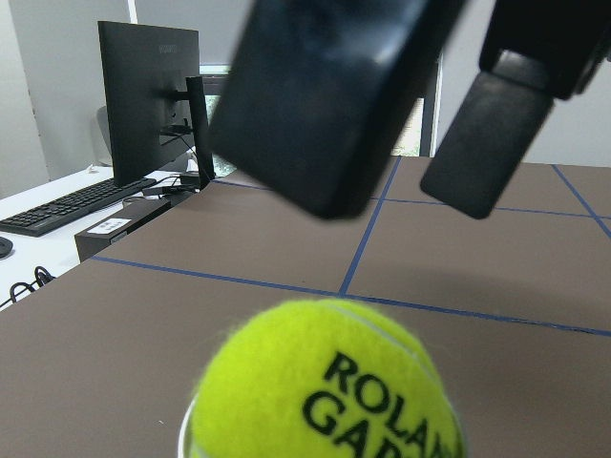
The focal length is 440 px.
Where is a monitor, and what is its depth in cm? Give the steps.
Location: (154, 83)
Edges: (148, 26), (162, 167)
Apparent span = sqrt((162 - 148)^2 + (167 - 26)^2) = 142 px
Real span: about 31.1 cm
Depth = focal length * real span / apparent span = 440 * 31.1 / 142 = 96.4 cm
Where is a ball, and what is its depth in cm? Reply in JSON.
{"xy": [323, 379], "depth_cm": 11.1}
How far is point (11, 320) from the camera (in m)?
0.538
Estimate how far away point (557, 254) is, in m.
0.689
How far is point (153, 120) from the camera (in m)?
1.006
